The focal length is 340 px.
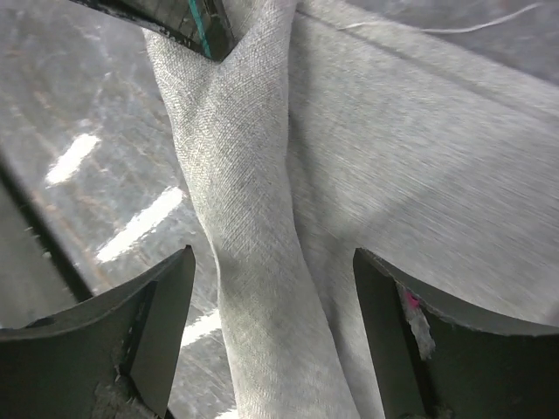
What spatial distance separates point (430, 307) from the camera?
0.083m

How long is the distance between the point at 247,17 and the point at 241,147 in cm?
5.5

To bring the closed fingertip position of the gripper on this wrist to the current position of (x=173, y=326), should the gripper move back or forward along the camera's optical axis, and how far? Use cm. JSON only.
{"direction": "back", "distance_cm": 2.9}

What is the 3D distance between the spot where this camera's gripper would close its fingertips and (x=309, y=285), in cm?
2.5

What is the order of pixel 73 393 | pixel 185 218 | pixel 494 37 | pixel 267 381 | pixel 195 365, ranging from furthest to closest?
1. pixel 195 365
2. pixel 185 218
3. pixel 267 381
4. pixel 494 37
5. pixel 73 393

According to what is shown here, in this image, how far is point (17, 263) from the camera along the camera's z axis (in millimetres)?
279

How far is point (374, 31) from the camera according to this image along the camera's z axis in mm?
139

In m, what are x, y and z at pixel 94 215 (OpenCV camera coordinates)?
(-0.125, 0.003, 0.231)

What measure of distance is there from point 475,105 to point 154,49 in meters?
0.132

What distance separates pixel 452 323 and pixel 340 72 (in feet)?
0.376

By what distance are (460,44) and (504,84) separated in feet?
0.073

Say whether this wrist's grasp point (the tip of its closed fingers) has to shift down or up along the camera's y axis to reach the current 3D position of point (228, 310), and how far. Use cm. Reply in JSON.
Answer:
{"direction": "down", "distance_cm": 2.4}

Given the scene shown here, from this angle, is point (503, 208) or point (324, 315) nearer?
point (503, 208)

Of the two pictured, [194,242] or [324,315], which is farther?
[194,242]

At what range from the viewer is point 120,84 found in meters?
0.196

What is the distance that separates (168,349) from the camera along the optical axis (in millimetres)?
115

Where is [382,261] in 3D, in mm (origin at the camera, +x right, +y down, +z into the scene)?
(38, 19, 125)

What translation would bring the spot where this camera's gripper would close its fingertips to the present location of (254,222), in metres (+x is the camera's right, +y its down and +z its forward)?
(-0.008, -0.016, -0.006)

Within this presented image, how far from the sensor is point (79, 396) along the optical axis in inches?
2.58

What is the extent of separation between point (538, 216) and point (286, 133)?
0.107 meters

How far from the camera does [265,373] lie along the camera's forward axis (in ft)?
0.498

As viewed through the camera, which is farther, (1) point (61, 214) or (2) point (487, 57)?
(1) point (61, 214)

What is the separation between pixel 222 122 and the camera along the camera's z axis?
139 mm

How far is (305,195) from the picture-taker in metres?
0.168

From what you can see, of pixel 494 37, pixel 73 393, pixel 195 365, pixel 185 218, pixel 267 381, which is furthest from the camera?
pixel 195 365

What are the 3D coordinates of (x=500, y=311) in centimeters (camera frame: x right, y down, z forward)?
(9.6, 4.4, 14.7)

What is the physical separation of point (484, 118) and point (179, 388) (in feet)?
0.814
